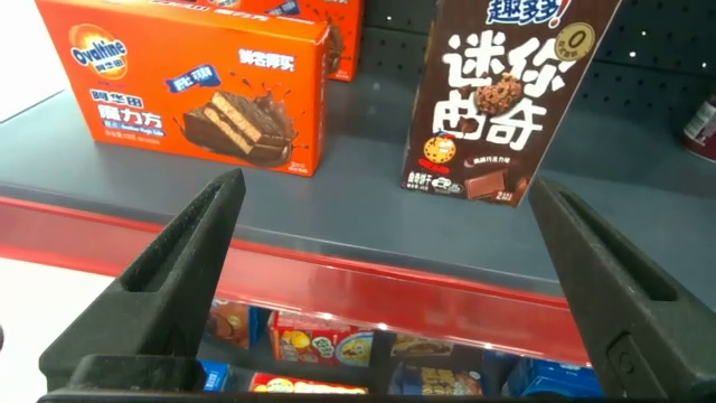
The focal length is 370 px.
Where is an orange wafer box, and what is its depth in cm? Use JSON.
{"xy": [190, 90], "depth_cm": 23.9}
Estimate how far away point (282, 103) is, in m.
0.232
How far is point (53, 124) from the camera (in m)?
0.294
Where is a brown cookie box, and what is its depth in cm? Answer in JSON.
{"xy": [510, 90], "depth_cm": 21.7}
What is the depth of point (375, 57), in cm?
43.5
